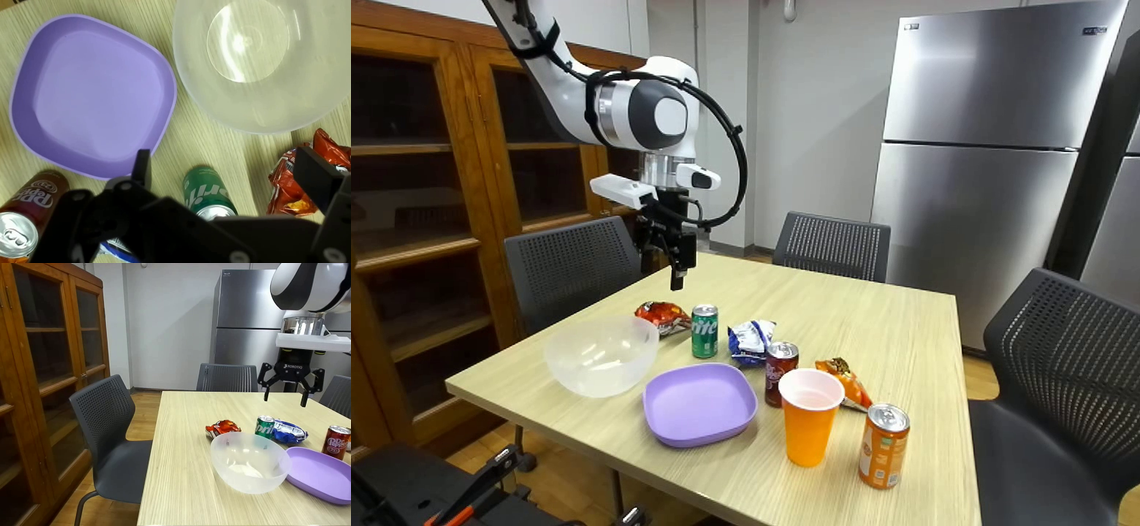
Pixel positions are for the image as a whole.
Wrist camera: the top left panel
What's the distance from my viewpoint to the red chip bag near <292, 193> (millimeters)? 336 millimeters.
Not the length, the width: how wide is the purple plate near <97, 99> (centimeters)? 18.7 centimeters.
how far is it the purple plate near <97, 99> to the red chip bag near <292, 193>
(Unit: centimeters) 27.5 centimeters.
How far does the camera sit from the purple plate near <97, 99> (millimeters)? 346 millimeters.
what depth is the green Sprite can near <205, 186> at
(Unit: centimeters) 31.4 centimeters.
